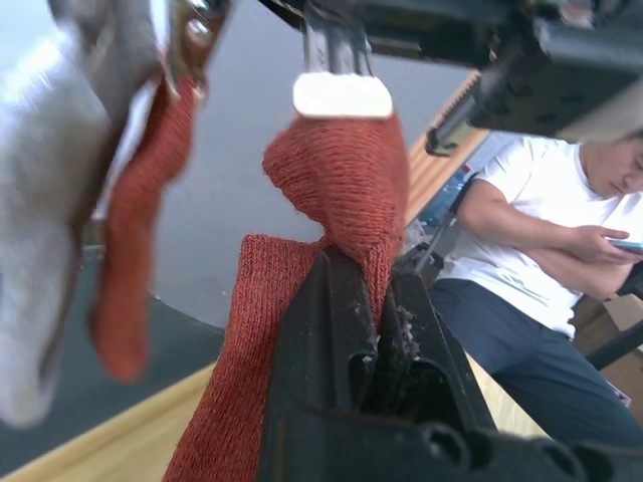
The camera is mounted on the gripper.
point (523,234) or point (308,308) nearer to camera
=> point (308,308)
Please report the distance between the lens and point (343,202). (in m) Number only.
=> 0.081
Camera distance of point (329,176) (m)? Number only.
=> 0.082
